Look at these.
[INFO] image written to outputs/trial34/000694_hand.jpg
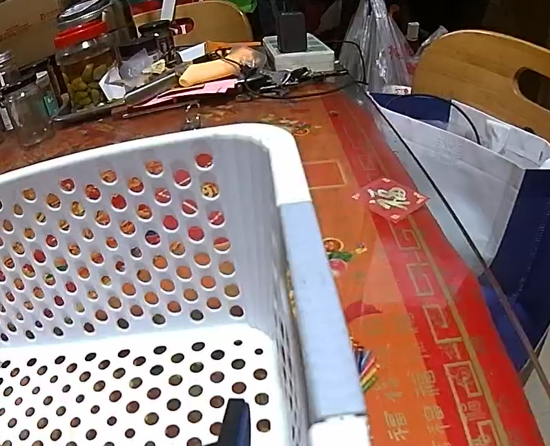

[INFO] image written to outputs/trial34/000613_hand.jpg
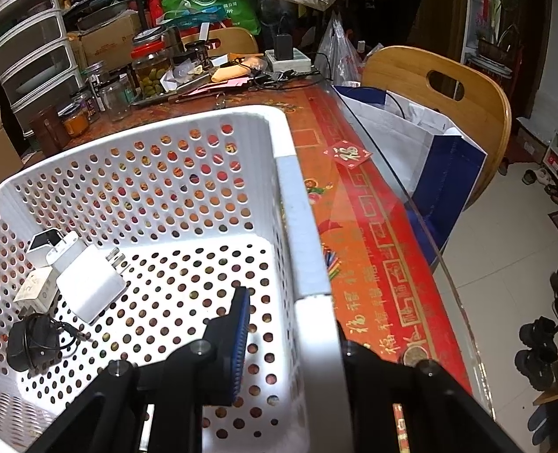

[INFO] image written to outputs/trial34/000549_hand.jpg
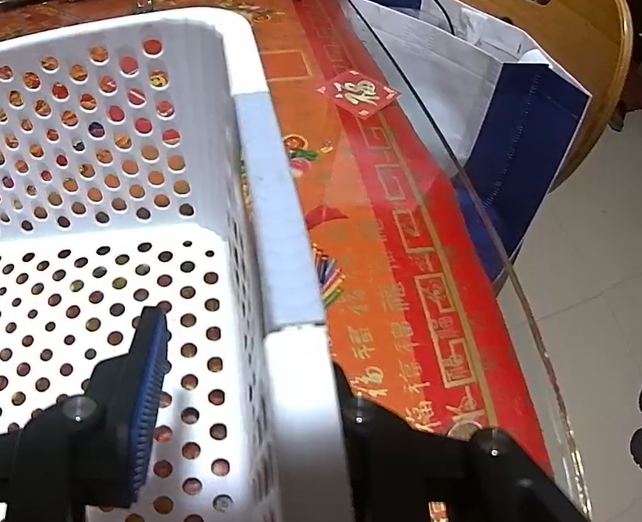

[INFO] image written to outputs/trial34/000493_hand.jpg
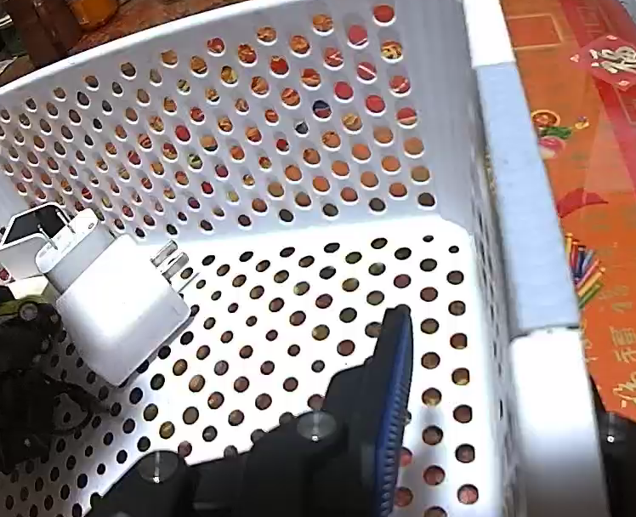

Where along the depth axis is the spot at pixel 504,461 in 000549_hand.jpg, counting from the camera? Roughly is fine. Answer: ~0.08 m
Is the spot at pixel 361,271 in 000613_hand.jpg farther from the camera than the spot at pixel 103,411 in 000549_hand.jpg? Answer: Yes
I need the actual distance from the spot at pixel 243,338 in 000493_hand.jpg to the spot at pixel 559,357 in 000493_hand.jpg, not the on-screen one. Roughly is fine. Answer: ~0.18 m
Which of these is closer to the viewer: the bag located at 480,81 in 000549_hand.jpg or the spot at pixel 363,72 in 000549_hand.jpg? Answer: The spot at pixel 363,72 in 000549_hand.jpg
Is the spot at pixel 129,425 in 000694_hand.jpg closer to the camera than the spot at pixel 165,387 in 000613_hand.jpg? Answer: No
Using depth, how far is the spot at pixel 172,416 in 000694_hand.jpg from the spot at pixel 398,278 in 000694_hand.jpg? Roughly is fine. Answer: ~0.17 m
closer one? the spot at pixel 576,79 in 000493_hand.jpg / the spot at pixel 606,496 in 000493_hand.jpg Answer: The spot at pixel 606,496 in 000493_hand.jpg
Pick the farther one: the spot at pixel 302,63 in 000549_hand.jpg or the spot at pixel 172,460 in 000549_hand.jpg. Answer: The spot at pixel 302,63 in 000549_hand.jpg
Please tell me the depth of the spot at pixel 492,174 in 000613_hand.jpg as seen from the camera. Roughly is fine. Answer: ~0.36 m
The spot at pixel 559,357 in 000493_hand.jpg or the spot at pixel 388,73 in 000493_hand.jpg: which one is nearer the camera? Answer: The spot at pixel 559,357 in 000493_hand.jpg
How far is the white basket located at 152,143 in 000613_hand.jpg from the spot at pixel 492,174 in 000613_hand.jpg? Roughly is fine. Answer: ~0.50 m
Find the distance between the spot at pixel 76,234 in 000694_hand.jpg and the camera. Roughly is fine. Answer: ~0.20 m
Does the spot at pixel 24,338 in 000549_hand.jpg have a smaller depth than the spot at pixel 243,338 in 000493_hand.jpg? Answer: Yes
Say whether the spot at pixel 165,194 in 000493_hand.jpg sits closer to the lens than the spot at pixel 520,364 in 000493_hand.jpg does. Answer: No
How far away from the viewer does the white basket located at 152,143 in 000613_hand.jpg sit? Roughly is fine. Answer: ~0.18 m
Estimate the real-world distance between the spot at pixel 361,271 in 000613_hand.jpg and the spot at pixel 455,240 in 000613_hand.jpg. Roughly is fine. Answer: ~1.25 m
